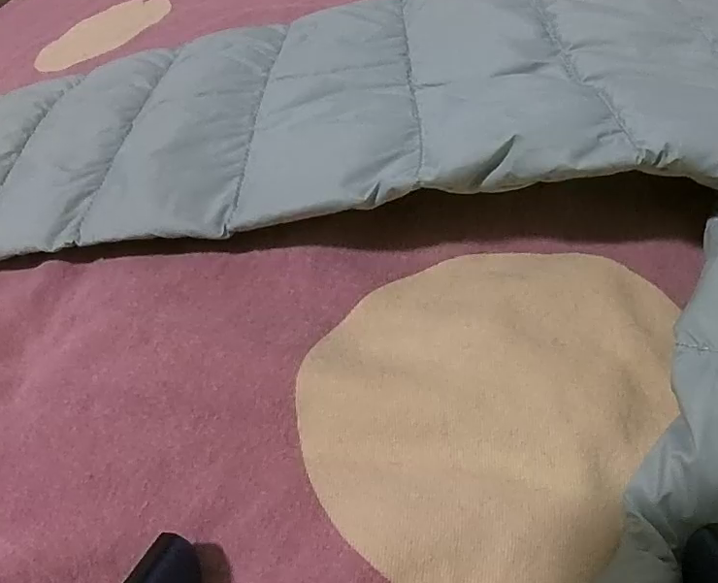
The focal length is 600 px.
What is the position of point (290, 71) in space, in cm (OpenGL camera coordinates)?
(-2.6, 8.1, -20.9)

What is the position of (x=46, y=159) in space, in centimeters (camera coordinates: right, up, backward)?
(-11.9, 5.3, -20.3)

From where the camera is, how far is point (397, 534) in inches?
4.02

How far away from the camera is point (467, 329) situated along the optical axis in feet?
0.434

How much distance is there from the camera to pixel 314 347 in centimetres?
13.5

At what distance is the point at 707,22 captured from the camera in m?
0.170

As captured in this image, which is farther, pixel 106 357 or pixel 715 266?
pixel 106 357

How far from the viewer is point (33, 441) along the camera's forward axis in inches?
5.15

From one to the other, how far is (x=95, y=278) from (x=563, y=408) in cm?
13.4

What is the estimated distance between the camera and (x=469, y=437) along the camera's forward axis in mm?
113

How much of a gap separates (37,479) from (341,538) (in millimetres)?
77

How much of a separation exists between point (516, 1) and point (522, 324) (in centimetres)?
14.2

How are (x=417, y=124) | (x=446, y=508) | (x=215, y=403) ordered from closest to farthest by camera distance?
(x=446, y=508) < (x=215, y=403) < (x=417, y=124)

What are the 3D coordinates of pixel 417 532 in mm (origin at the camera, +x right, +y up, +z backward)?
(10, -43, -102)

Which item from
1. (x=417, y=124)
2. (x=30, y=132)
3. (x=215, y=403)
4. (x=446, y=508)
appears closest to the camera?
(x=446, y=508)

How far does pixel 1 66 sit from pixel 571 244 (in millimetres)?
419

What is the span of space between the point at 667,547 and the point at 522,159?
9.4 cm

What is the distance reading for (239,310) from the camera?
0.483 feet

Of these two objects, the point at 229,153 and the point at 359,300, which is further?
the point at 229,153

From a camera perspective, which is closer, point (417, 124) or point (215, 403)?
point (215, 403)

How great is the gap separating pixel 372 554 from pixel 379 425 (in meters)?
0.027

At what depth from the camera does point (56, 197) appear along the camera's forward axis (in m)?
0.185

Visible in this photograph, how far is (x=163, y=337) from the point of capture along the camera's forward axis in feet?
0.478
